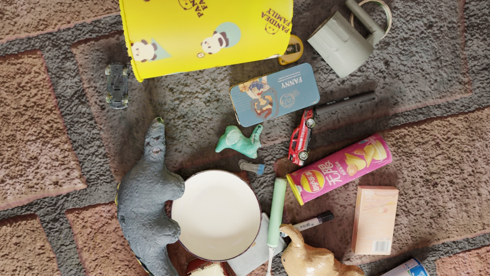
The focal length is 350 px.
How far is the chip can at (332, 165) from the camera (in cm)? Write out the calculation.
Edge pixels: (292, 190), (387, 145)
Real size across the view ≈ 22.2 cm
Size in the image = sqrt((387 - 292)^2 + (190 - 145)^2) = 105 px
Distance = focal length * real size / size in the image = 350 * 22.2 / 105 = 74.0 cm
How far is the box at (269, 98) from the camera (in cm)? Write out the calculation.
Edge pixels: (234, 108), (315, 80)
Real size across the view ≈ 17.4 cm
Size in the image = sqrt((315 - 234)^2 + (108 - 80)^2) = 86 px
Distance = focal length * real size / size in the image = 350 * 17.4 / 86 = 70.8 cm
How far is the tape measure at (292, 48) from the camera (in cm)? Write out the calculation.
Edge pixels: (297, 36), (281, 65)
Real size across the view ≈ 6.7 cm
Size in the image = sqrt((297 - 281)^2 + (65 - 36)^2) = 33 px
Distance = focal length * real size / size in the image = 350 * 6.7 / 33 = 71.1 cm
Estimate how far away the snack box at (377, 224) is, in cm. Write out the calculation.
Edge pixels: (378, 185), (370, 254)
Real size across the view ≈ 15.6 cm
Size in the image = sqrt((378 - 370)^2 + (254 - 185)^2) = 69 px
Distance = focal length * real size / size in the image = 350 * 15.6 / 69 = 79.1 cm
